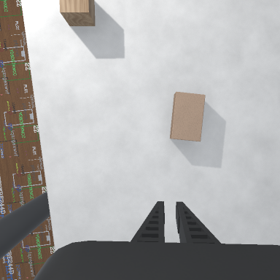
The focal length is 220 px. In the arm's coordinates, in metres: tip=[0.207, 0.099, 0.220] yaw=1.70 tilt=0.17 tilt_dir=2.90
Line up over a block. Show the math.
Block: at (78, 12)
Where the gripper would land: (155, 166)
Gap right in the picture: about -0.127 m
Gap up in the picture: about 0.246 m
Picture right, in the arm's axes = (cos(yaw), sin(yaw)) = (cos(1.70), sin(1.70)) = (-0.129, 0.992)
Picture up, in the arm's axes = (-sin(yaw), cos(yaw)) = (-0.992, -0.129)
Move = gap right * picture right + gap up * picture up = -0.127 * (-0.129, 0.992) + 0.246 * (-0.992, -0.129) = (-0.228, -0.158) m
Goal = tip + move = (0.207, 0.099) + (-0.228, -0.158) = (-0.021, -0.059) m
Distance to move = sqrt((-0.228)^2 + (-0.158)^2) = 0.277 m
Lined up before moving (within 0.02 m)? 0.277 >= 0.02, so no
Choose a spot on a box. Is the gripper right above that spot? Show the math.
Box: at (187, 117)
Where the gripper would land: (155, 166)
Gap right in the picture: about 0.051 m
Gap up in the picture: about 0.089 m
Picture right, in the arm's axes = (cos(yaw), sin(yaw)) = (cos(1.70), sin(1.70)) = (-0.129, 0.992)
Picture up, in the arm's axes = (-sin(yaw), cos(yaw)) = (-0.992, -0.129)
Move = gap right * picture right + gap up * picture up = 0.051 * (-0.129, 0.992) + 0.089 * (-0.992, -0.129) = (-0.095, 0.039) m
Goal = tip + move = (0.207, 0.099) + (-0.095, 0.039) = (0.112, 0.138) m
Distance to move = sqrt((-0.095)^2 + 0.039^2) = 0.103 m
Lined up (within 0.02 m)? 0.103 >= 0.02, so no
